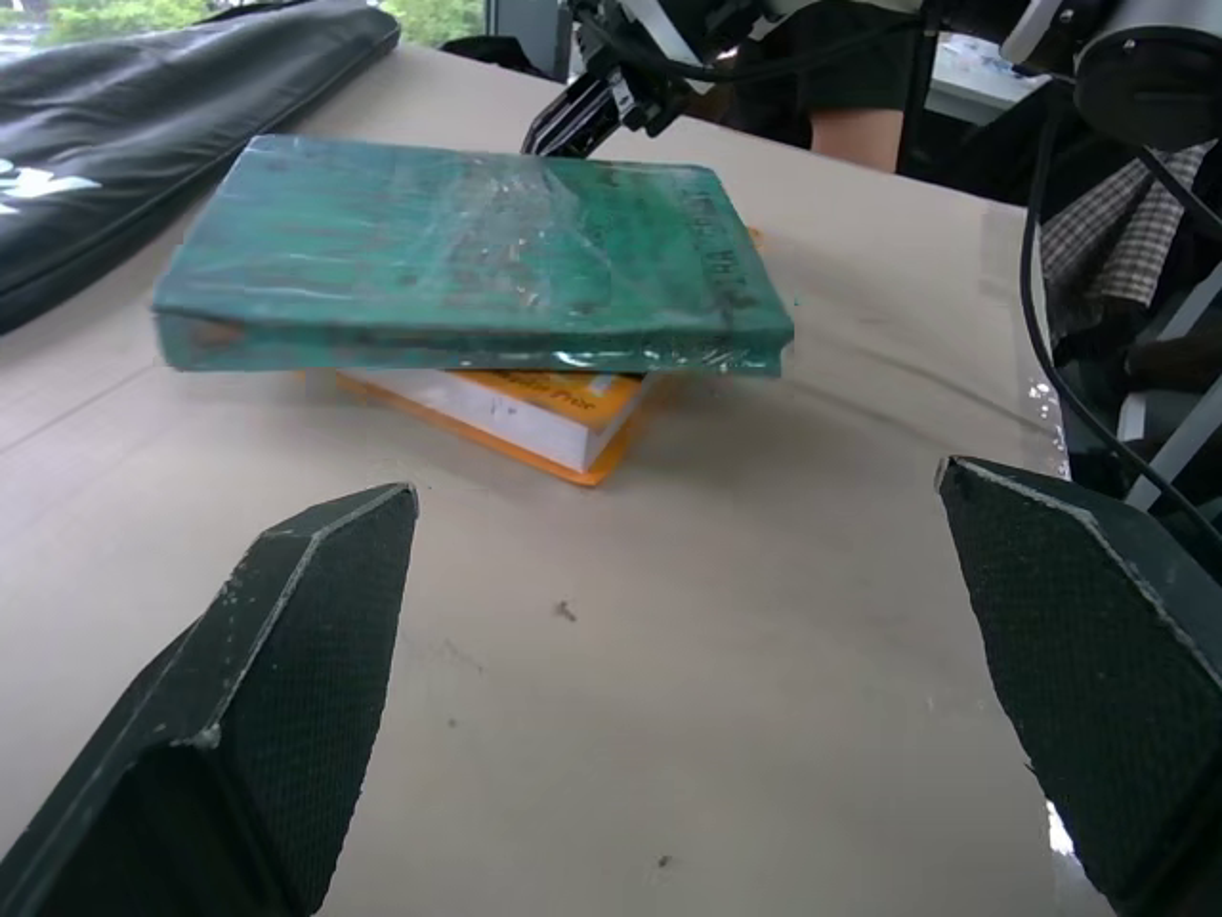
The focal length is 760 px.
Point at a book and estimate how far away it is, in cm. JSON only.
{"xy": [337, 253], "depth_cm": 30.1}
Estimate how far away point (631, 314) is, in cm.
29.3
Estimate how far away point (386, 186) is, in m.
0.352
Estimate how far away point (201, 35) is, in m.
0.527
